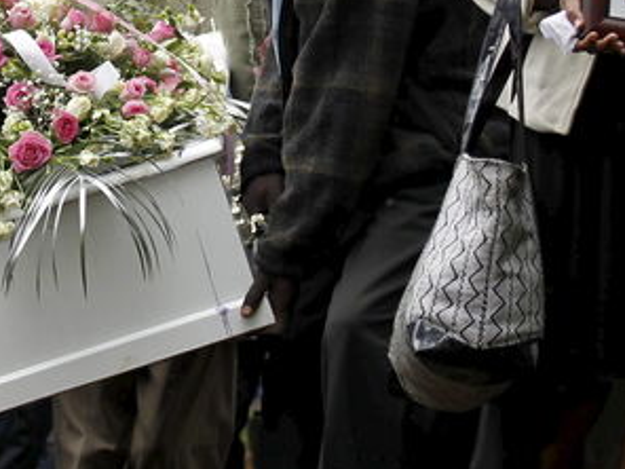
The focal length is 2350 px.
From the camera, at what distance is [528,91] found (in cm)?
496

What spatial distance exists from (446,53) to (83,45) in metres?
1.02

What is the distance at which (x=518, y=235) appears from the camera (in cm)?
473

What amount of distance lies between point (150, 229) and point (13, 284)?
1.26 feet

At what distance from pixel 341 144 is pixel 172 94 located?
0.72 meters

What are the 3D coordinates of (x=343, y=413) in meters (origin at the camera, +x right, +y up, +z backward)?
(0.07, -0.43, -5.70)

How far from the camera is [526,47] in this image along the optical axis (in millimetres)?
4992

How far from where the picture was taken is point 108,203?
19.7 ft

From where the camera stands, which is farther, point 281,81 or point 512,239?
point 281,81

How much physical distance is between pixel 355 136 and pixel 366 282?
14.1 inches

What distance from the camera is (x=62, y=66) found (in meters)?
6.28

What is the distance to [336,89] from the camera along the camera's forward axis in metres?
5.70

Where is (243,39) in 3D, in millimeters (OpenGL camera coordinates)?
(-212, 605, -7259)

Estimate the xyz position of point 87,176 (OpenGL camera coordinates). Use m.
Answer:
(-0.57, 0.15, -5.94)

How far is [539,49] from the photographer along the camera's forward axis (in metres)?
4.96

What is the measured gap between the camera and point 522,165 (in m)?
4.79

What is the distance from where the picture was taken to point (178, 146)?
6.15 m

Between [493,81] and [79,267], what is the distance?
4.91 ft

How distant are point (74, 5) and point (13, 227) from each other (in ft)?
2.69
